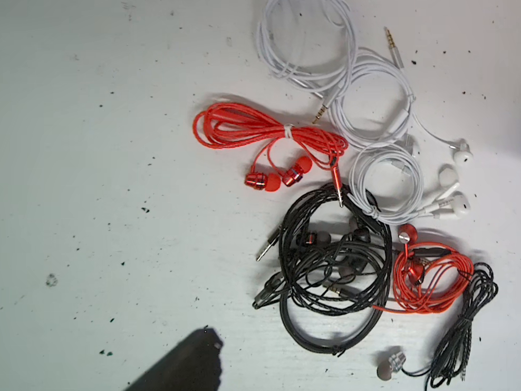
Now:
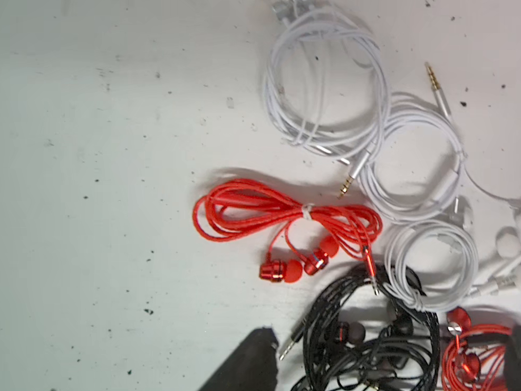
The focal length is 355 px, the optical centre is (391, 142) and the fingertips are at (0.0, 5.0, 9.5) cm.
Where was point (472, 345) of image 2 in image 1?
[418, 255]
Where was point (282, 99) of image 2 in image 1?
[271, 41]
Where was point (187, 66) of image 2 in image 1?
[196, 9]
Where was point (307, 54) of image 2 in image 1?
[293, 10]
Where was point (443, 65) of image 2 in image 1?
[398, 30]
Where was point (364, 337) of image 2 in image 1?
[330, 240]
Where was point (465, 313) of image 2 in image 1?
[413, 228]
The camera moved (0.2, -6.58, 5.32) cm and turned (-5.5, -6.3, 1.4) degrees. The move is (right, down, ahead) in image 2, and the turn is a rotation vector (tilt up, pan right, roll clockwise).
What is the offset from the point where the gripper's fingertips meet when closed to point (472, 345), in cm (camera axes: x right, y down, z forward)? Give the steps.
In image 1: (418, 255)
Lens distortion: small
Without the rotation = (418, 255) rotated by (5.5, 6.3, -1.4) degrees = (459, 219)
Disparity in y = 219 − 345 = -126 px
Pixels from centre = 219 − 142 = 77 px
Depth = (focal length × move down − pixels from centre × move ahead) / disparity = (355 × (-6.58) − 77 × 5.32) / (-126) = (-2335.9 − 409.64) / (-126) = -2745.54 / (-126) = 21.8 cm
Right of the camera ≈ 5.0 cm
Down from the camera ≈ 11.7 cm
Offset = (right, down, depth) − fingertips = (5.0, 11.7, 21.8) − (0.0, 5.0, 9.5) = (5.0, 6.7, 12.3) cm
Is that point where the fingertips would close? no
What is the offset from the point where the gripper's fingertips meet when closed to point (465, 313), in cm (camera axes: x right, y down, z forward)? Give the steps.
In image 1: (413, 228)
Lens distortion: small
Without the rotation = (413, 228) rotated by (5.5, 6.3, -1.4) degrees = (454, 192)
Disparity in y = 192 − 313 = -121 px
Pixels from centre = 192 − 142 = 50 px
Depth = (focal length × move down − pixels from centre × move ahead) / disparity = (355 × (-6.58) − 50 × 5.32) / (-121) = (-2335.9 − 266) / (-121) = -2601.9 / (-121) = 21.5 cm
Right of the camera ≈ 4.5 cm
Down from the camera ≈ 9.7 cm
Offset = (right, down, depth) − fingertips = (4.5, 9.7, 21.5) − (0.0, 5.0, 9.5) = (4.5, 4.7, 12.0) cm
Is that point where the fingertips would close? no
